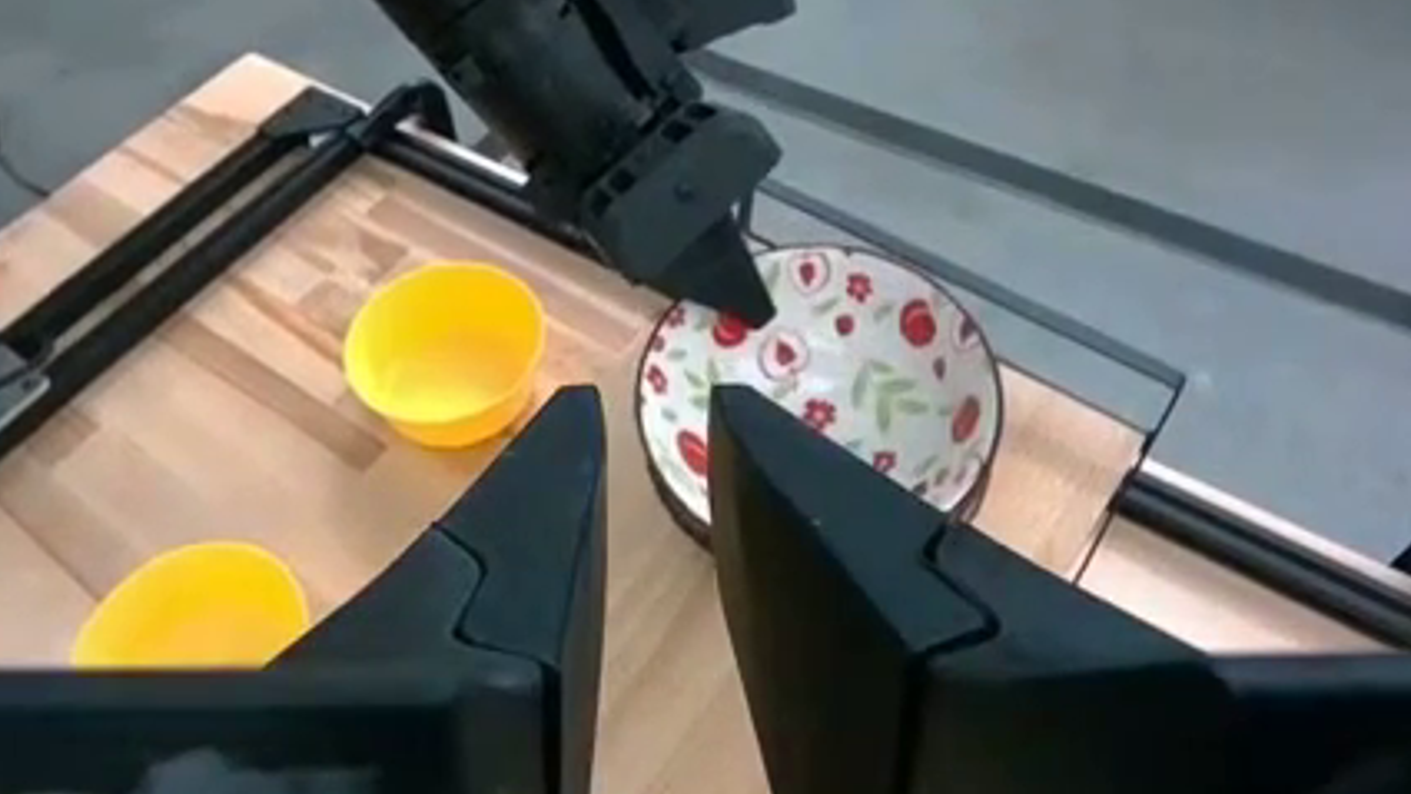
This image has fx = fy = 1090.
(1) If you stood in front of the camera facing into its lens, which hand would be on the side of the plain yellow bowl at (443, 343): left or right?
a) left
b) right
Solution: b
(2) To retreat from the plain yellow bowl at (443, 343), should a gripper at the image's centre head right or left in the picture?
a) right
b) left
Solution: a
